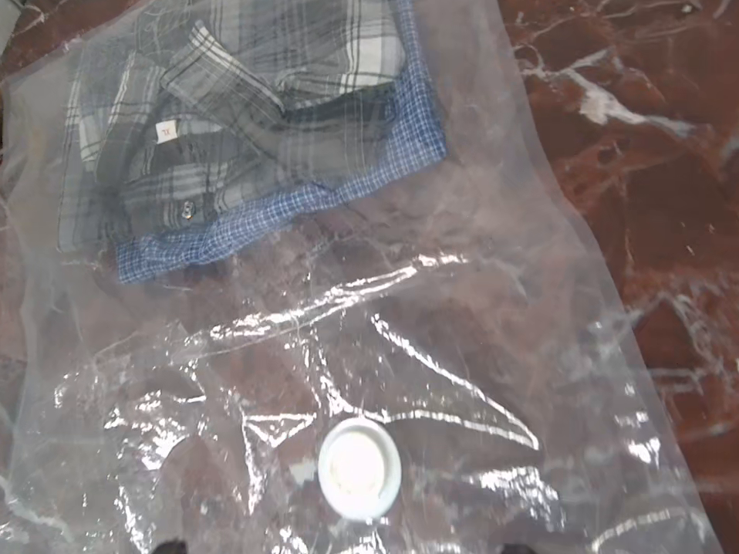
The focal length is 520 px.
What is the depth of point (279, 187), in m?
0.387
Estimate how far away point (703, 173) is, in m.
0.305
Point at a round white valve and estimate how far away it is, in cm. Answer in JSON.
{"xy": [361, 456], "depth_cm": 32.7}
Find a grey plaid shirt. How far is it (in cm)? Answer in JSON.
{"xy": [227, 103], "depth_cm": 41.3}
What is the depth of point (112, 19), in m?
0.579
